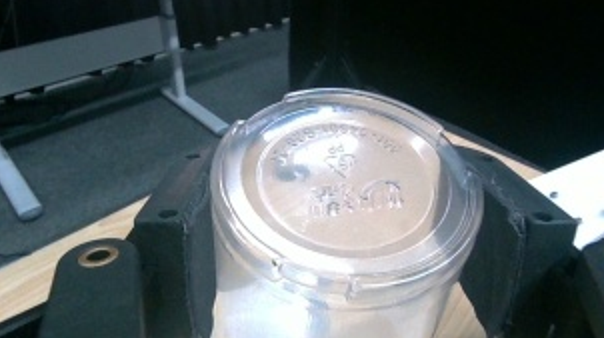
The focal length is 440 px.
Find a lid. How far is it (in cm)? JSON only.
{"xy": [345, 191], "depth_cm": 8.9}
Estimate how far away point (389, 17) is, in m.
1.386
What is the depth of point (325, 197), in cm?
8.8
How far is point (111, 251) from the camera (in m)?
0.071
